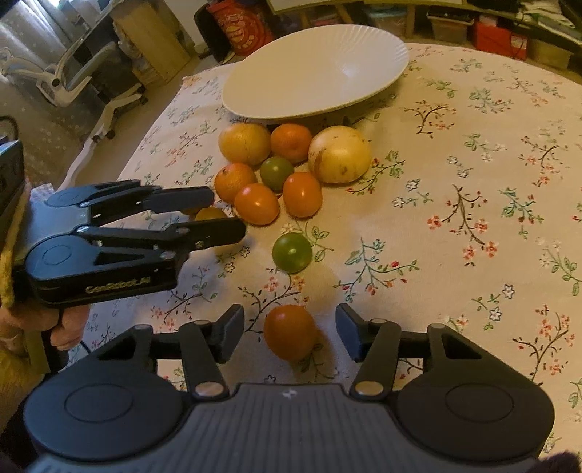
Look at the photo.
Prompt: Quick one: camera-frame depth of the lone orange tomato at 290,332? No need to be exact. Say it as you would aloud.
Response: Fifteen centimetres

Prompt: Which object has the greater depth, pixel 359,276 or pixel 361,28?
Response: Pixel 361,28

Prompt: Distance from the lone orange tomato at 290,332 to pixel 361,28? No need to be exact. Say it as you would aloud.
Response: Thirty-five centimetres

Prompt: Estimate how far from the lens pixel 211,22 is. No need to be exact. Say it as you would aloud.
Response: Ninety-three centimetres

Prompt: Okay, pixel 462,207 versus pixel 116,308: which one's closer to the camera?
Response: Pixel 462,207

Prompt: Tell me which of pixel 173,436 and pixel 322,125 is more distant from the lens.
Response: Pixel 322,125

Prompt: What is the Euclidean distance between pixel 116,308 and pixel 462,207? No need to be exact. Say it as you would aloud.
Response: Thirty-three centimetres

